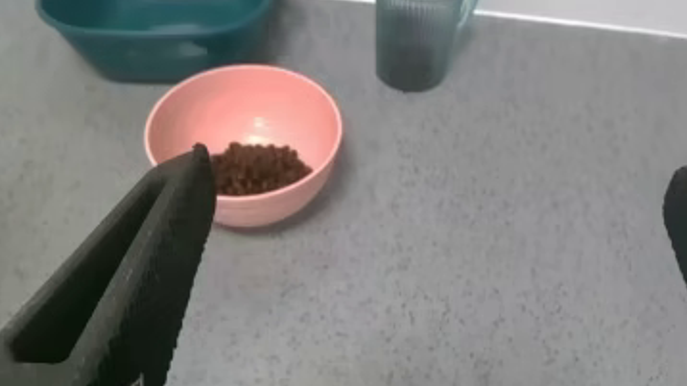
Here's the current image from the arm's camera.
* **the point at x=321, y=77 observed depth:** 63.6 cm
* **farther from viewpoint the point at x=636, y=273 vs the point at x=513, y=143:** the point at x=513, y=143
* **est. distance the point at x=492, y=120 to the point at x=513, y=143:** 3.5 cm
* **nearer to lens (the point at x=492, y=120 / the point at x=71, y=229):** the point at x=71, y=229
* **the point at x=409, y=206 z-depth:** 52.5 cm
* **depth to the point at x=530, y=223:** 51.5 cm
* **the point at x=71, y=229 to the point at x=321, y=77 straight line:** 27.4 cm
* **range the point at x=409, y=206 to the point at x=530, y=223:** 10.3 cm
